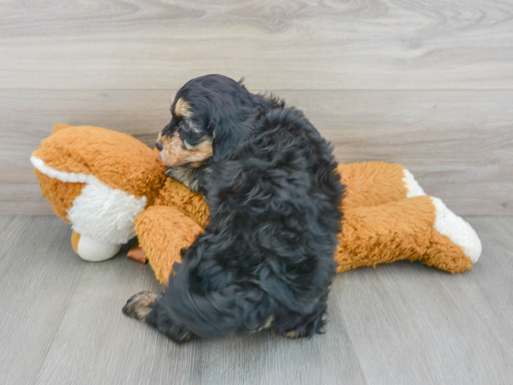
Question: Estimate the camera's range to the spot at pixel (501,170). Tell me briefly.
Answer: Estimated at 69.1 cm.

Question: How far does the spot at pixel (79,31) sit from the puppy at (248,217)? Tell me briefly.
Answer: About 33.5 cm apart.

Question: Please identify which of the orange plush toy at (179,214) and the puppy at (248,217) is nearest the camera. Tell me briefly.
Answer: The puppy is closest.

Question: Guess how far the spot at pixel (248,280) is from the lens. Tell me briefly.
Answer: It's 43.4 cm away.

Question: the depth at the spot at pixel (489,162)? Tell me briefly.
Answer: About 68.6 cm from the camera.

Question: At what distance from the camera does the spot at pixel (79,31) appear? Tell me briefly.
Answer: Close to 61.8 cm.

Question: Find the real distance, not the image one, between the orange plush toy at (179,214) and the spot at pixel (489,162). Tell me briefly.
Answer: I get 43.1 cm.

